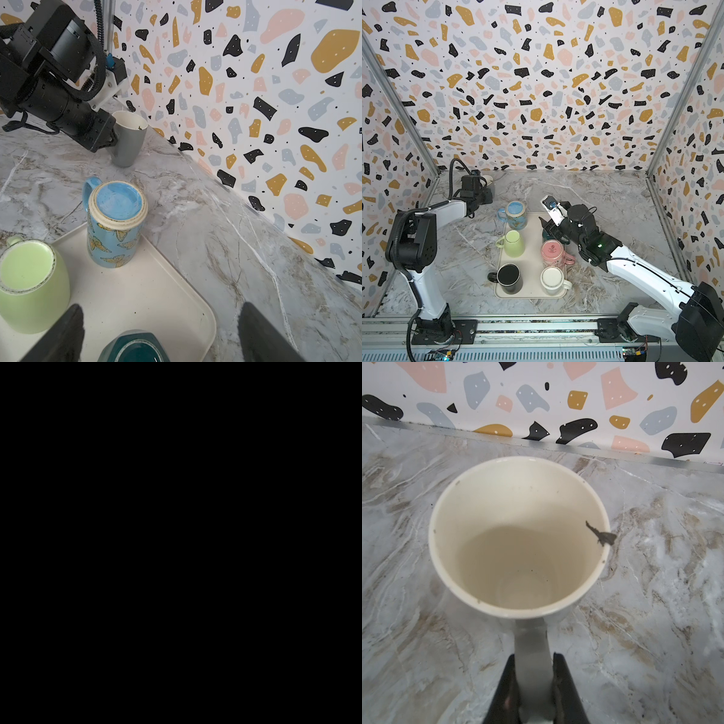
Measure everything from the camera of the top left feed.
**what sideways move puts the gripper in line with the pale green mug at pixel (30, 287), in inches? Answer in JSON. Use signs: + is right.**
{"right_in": -5.2}

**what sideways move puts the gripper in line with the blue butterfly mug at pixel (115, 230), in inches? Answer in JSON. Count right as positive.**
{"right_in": -2.3}

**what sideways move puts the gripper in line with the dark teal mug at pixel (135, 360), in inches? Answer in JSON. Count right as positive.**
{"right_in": -0.9}

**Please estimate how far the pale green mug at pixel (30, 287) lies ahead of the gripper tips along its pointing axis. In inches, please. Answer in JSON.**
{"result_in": 3.7}

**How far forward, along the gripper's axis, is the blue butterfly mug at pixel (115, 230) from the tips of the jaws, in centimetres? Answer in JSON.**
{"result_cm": 17.1}

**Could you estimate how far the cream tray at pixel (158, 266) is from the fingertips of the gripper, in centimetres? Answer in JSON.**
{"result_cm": 29.6}

